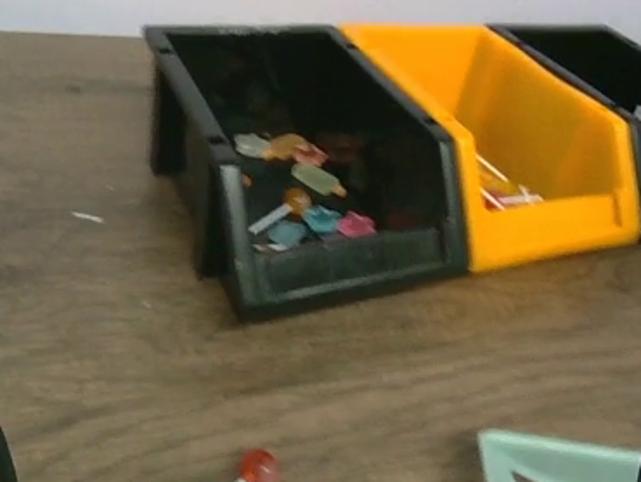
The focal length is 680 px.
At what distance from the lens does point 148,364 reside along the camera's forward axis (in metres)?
0.29

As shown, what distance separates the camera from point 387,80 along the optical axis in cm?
37.0

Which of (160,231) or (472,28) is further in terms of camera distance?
(472,28)

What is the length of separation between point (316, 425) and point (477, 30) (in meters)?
0.31

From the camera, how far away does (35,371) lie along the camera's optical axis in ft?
0.91

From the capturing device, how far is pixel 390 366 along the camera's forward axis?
1.030 ft

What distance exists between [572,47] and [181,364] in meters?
0.39

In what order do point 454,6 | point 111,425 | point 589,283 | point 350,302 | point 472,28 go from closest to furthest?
point 111,425 → point 350,302 → point 589,283 → point 472,28 → point 454,6

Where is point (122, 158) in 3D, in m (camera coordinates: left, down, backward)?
(0.119, -0.050, -0.407)

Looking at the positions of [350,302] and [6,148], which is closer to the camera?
[350,302]

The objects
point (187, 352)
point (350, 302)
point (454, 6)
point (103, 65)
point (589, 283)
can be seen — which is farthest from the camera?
point (454, 6)

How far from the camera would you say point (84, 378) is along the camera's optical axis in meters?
0.28

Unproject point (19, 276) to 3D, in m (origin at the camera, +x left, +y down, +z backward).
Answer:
(0.140, 0.017, -0.317)

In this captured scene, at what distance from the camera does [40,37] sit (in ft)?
1.69

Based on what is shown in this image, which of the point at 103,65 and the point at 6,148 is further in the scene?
the point at 103,65

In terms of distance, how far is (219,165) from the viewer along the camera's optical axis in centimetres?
27.9

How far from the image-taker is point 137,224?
36.1 cm

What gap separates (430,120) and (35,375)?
0.712ft

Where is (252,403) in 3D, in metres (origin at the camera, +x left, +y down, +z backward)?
(0.028, 0.067, -0.285)

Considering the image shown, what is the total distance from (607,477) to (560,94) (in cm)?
23.2

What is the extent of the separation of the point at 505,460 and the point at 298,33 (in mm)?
267

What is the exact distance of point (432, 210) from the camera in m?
0.34

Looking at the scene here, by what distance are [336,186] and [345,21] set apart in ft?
0.92
